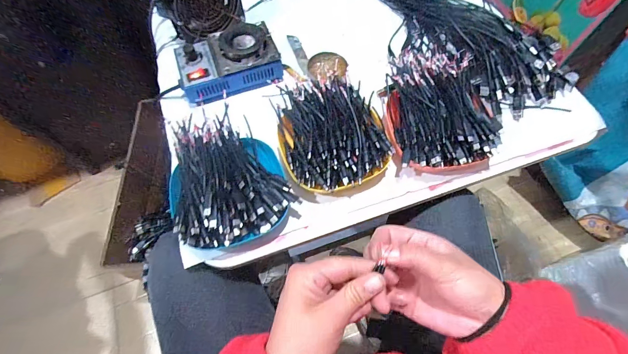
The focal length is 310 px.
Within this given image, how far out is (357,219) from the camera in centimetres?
39.2

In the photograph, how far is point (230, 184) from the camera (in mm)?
348

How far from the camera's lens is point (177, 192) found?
356 mm

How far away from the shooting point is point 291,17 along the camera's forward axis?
22.13 inches

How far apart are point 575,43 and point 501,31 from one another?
45.7 centimetres

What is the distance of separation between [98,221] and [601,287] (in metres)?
1.249

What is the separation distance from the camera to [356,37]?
1.768ft

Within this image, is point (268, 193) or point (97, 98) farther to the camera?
point (97, 98)

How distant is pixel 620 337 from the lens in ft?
0.864

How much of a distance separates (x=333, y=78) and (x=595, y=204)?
773 mm

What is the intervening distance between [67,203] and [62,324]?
50.2 cm

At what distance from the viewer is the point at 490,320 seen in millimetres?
251

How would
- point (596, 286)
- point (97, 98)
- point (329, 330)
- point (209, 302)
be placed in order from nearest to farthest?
point (329, 330) < point (209, 302) < point (596, 286) < point (97, 98)

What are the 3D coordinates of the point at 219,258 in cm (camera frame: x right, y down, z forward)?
(-11.3, 9.7, 36.8)

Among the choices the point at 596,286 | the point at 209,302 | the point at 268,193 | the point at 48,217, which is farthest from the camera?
the point at 48,217

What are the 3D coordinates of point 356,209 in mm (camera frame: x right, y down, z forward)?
(54, 41, 394)

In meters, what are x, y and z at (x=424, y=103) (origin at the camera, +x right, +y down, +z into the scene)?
(0.143, -0.095, 0.402)

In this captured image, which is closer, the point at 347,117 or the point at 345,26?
the point at 347,117

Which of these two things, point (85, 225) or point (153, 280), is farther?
point (85, 225)

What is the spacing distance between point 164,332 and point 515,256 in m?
0.700

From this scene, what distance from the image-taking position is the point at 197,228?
33.2 cm

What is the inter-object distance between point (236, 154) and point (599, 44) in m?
0.892

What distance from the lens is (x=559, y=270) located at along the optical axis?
0.555 metres
